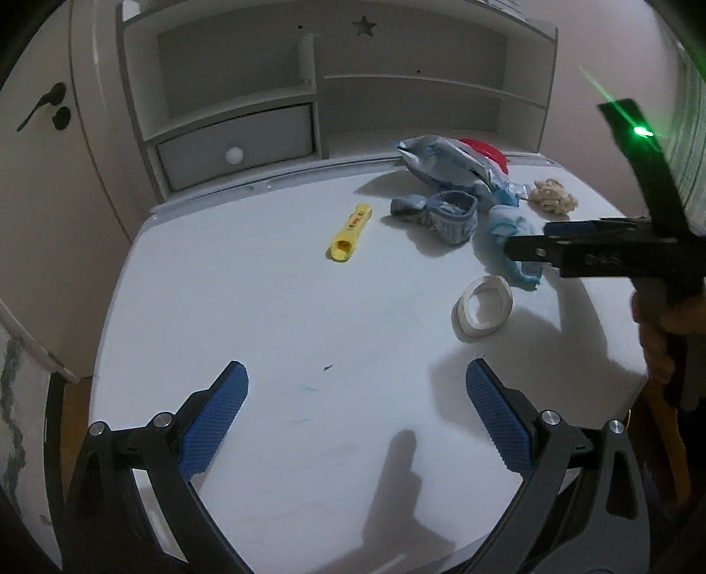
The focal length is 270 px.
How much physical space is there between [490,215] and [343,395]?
190 mm

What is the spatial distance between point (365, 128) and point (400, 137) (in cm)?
7.9

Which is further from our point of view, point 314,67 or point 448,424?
point 314,67

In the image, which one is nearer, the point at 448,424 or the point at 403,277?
the point at 448,424

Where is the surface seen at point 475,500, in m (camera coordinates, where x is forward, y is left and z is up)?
(0.099, -0.065, -0.112)

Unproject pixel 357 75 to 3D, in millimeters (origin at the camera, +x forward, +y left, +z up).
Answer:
(310, -8, 305)

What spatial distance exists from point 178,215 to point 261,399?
27.3 centimetres

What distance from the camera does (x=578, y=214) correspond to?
290mm

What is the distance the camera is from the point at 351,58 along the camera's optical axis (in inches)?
14.55

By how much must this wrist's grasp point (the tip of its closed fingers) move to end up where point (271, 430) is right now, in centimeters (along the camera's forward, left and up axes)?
(0.1, 4.4, -4.5)

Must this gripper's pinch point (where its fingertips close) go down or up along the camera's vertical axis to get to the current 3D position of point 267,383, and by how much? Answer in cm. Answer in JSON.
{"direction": "down", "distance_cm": 2.3}

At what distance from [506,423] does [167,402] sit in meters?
0.186

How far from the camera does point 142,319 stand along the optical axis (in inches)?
7.16

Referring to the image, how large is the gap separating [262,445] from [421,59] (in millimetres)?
631

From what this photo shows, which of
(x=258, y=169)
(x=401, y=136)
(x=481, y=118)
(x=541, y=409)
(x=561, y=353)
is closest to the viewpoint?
(x=541, y=409)

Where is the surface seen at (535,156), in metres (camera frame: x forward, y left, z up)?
(0.445, -0.398, 0.281)

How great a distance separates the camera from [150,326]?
0.580 ft

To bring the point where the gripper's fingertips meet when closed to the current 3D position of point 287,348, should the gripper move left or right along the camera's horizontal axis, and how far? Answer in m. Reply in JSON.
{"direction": "left", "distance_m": 0.041}

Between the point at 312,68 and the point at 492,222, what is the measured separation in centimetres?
29.6

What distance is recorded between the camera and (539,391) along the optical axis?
0.448ft

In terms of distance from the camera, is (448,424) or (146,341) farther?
(146,341)

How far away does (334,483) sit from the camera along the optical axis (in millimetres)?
112

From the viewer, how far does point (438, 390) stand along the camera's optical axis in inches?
5.74

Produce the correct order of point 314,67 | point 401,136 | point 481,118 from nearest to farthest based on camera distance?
point 314,67, point 401,136, point 481,118

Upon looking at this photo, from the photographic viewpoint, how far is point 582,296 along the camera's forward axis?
0.188 meters

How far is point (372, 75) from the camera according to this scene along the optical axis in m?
0.311

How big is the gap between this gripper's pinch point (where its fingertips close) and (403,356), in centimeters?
4.5
